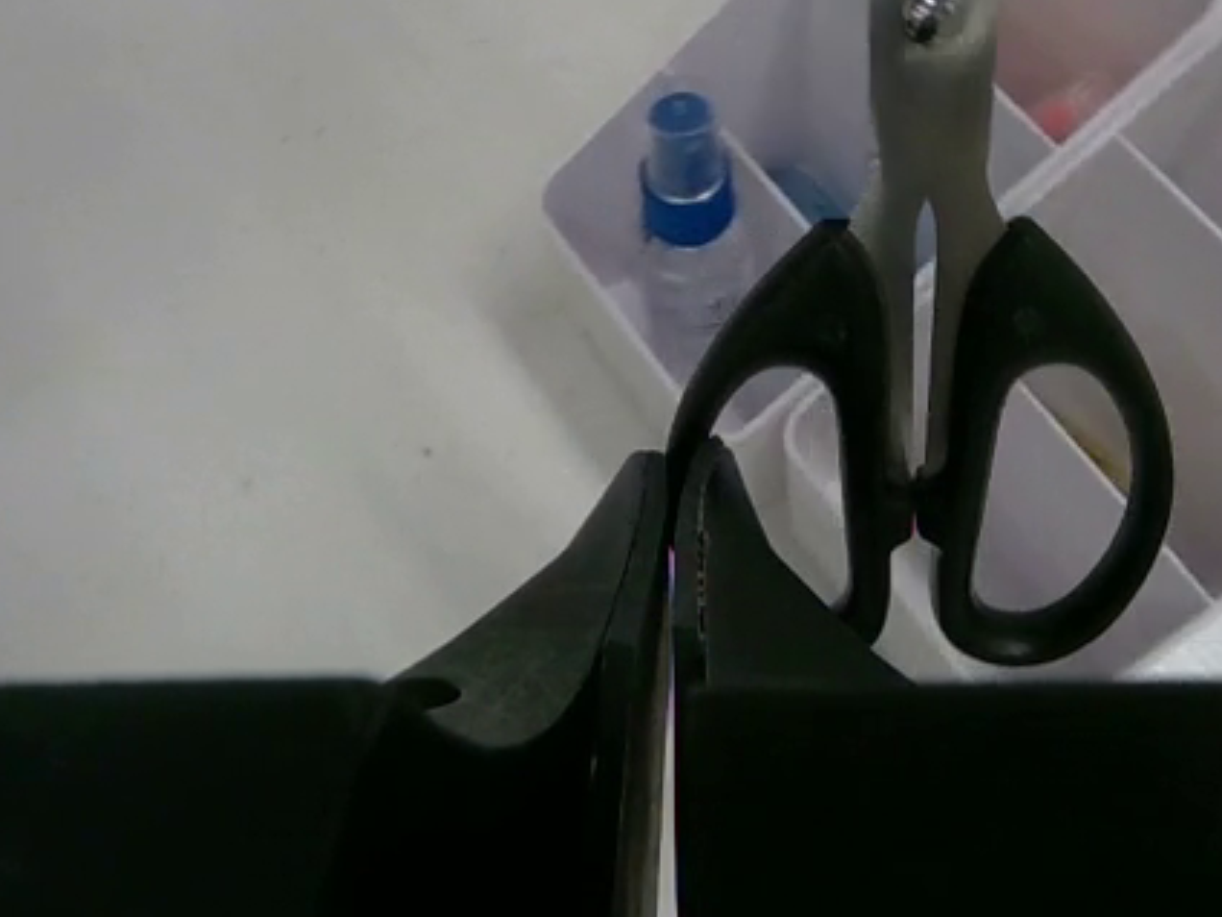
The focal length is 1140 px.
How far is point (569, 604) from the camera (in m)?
0.092
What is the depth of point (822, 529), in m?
0.298
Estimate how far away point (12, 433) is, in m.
0.362
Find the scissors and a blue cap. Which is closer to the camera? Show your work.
Scissors: pixel (1018, 307), depth: about 13.0 cm
Blue cap: pixel (684, 177), depth: about 25.4 cm
Comparison: 13.0 < 25.4
Closer to the camera: scissors
